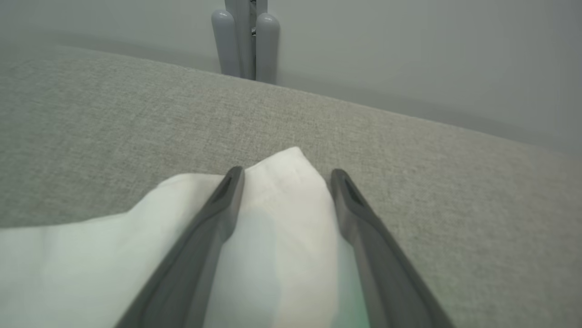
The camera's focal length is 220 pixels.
Operator: The spot at (39, 188) is how far from the camera? A rough figure will do. Use a full sentence.
Robot: In camera coordinates, the spot at (39, 188) has a depth of 93 millimeters.
Operator: Where along the depth axis is the spot at (484, 308), counting from the camera? A rough figure will do. Use a full sentence.
Robot: The camera is separated from the spot at (484, 308) by 97 millimeters.
Operator: Judging from the image, how far is the spot at (76, 189) from the spot at (39, 188)? A rough figure will do. Use a full sentence.
Robot: The distance separating the spot at (76, 189) and the spot at (39, 188) is roughly 21 millimeters.
Operator: I need the actual distance from the spot at (484, 308) to the spot at (529, 301), not the on-screen one. A rough figure will do. Use a full sentence.
Robot: As the crow flies, the spot at (484, 308) to the spot at (529, 301) is 29 millimeters.
Operator: The spot at (76, 189) is how far from the camera? A rough figure will do. Use a full sentence.
Robot: In this image, the depth of the spot at (76, 189) is roughly 90 millimeters.
Operator: At what distance from the camera does the spot at (529, 301) appear? A rough figure will do. Use a full sentence.
Robot: The spot at (529, 301) lies at roughly 101 millimeters from the camera.
